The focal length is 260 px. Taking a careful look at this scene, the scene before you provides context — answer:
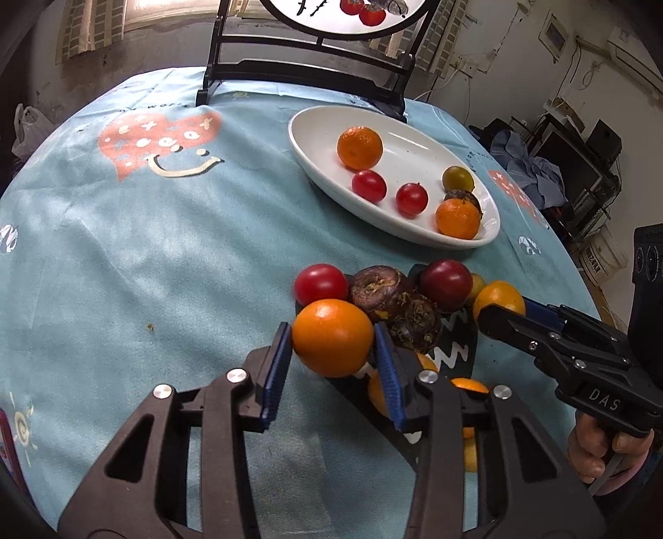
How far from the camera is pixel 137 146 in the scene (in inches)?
7.33

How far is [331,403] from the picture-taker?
122mm

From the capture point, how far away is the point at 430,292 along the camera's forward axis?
16.1 centimetres

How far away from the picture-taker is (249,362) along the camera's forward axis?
88mm

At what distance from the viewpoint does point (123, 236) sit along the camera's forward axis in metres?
0.14

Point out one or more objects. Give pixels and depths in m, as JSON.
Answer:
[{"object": "black wooden stand", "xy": [306, 78], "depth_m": 0.357}, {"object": "red tomato", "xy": [321, 284], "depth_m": 0.139}, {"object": "dark red plum", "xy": [446, 282], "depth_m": 0.157}, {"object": "plate", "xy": [414, 153], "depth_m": 0.336}, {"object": "orange", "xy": [331, 338], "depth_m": 0.105}]

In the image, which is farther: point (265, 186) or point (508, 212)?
point (508, 212)

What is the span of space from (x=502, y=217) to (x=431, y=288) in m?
0.22

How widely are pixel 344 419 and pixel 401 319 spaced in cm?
6.6

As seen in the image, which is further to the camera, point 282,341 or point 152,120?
point 152,120

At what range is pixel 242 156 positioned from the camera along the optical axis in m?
0.23

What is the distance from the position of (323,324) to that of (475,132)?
140.9 cm

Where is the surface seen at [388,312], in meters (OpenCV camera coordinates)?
(0.031, 0.027, 0.132)

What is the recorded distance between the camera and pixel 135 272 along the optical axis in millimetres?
126

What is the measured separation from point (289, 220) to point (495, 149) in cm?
117.7

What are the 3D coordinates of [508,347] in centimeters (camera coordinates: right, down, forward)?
(15.6, 7.5, 17.6)

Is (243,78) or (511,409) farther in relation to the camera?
(243,78)

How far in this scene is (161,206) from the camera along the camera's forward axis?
161 mm
